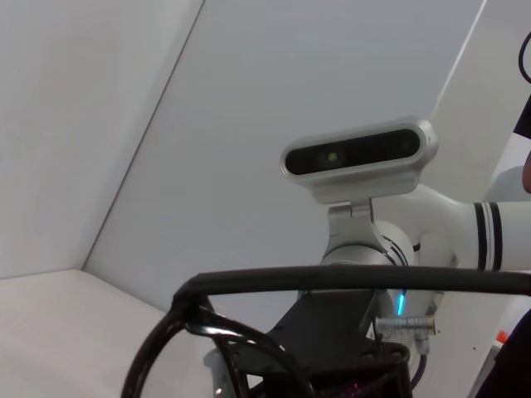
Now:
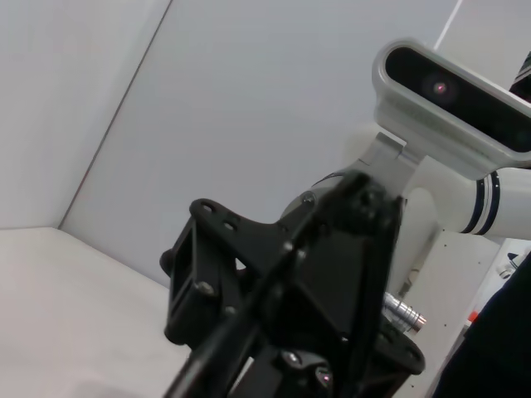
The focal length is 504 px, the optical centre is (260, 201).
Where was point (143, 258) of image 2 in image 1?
[164, 296]
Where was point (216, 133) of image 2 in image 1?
[234, 169]
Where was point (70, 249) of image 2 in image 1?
[94, 290]
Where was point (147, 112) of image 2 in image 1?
[165, 150]
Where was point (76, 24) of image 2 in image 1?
[95, 71]
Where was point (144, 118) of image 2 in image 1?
[163, 157]
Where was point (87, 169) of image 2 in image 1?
[108, 209]
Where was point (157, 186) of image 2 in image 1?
[177, 223]
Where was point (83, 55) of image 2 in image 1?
[102, 100]
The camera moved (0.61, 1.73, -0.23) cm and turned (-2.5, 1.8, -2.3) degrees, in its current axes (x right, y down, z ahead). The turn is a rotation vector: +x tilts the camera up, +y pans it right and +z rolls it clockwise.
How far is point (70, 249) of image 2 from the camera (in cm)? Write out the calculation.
In image 1: (94, 290)
Lens distortion: small
Corrected for the turn = (94, 290) rotated by (2.5, -1.8, 2.3) degrees = (74, 261)
Disparity in y = 261 − 249 = 12 px
Pixels from centre = 261 − 201 = 60 px
Depth = (focal length × move down − pixels from centre × move ahead) ÷ disparity = (504 × 1.73 − 60 × (-0.23)) ÷ 12 = (871.92 − (-13.8)) ÷ 12 = 885.72 ÷ 12 = 73.8 cm
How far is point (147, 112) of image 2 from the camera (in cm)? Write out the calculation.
In image 1: (165, 150)
Lens distortion: small
Corrected for the turn = (165, 150) rotated by (2.5, -1.8, 2.3) degrees = (151, 123)
Disparity in y = 123 − 112 = 11 px
Pixels from centre = 123 − 201 = -78 px
Depth = (focal length × move down − pixels from centre × move ahead) ÷ disparity = (504 × 1.73 − (-78) × (-0.23)) ÷ 11 = (871.92 − 17.94) ÷ 11 = 853.98 ÷ 11 = 77.6 cm
